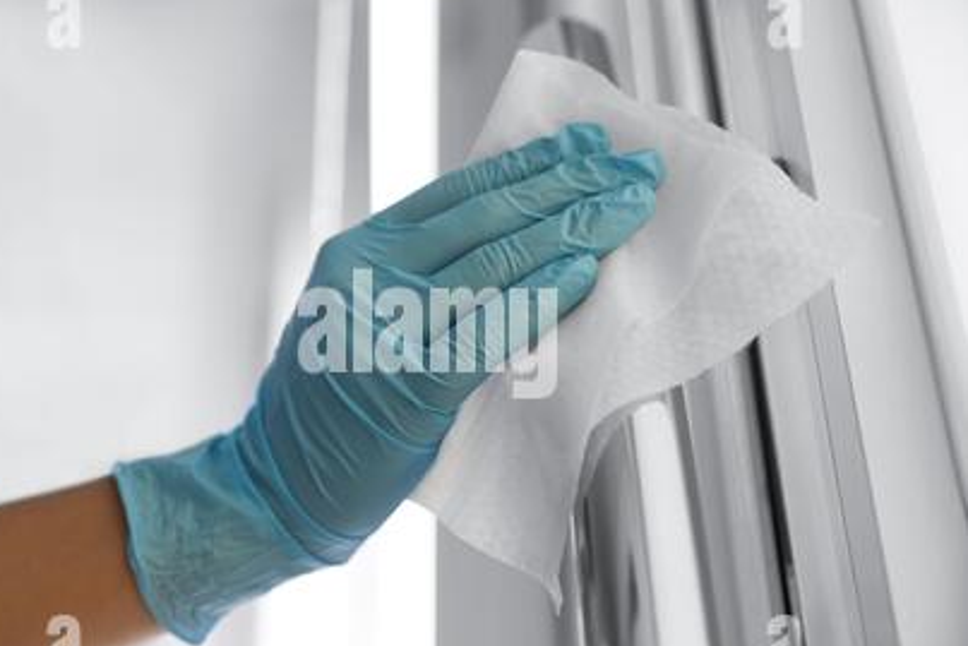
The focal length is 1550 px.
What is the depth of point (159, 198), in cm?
73.0
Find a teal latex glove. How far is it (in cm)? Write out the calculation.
Pixel: (375, 414)
Opposite edges: (150, 606), (606, 140)
Span in the image = √((606 − 150)² + (606 − 140)²) = 652 px
Physical span ≈ 23.2 cm
Depth = focal length × physical span ÷ span in the image = 1550 × 23.2 ÷ 652 = 55.2 cm
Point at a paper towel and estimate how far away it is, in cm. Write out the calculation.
Pixel: (630, 310)
Opposite edges: (486, 551), (731, 138)
Span in the image = √((731 − 486)² + (551 − 138)²) = 480 px
Physical span ≈ 14.9 cm
Depth = focal length × physical span ÷ span in the image = 1550 × 14.9 ÷ 480 = 48.1 cm
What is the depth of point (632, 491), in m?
0.487
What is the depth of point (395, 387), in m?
0.524
